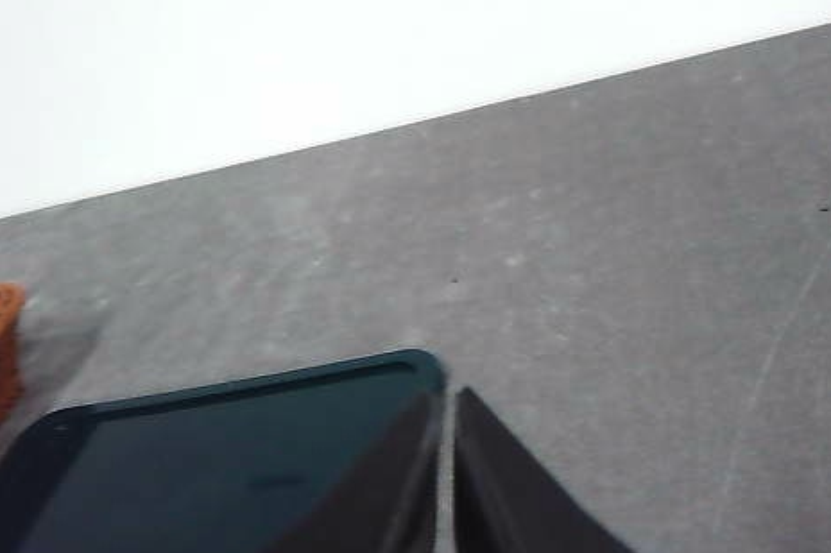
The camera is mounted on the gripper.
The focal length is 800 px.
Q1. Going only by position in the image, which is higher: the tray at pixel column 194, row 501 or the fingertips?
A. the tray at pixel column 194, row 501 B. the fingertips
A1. B

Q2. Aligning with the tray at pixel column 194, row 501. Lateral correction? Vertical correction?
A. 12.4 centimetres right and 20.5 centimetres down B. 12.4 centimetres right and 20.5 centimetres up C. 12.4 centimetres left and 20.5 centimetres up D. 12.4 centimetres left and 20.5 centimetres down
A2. D

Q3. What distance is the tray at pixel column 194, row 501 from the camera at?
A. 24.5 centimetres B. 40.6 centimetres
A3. B

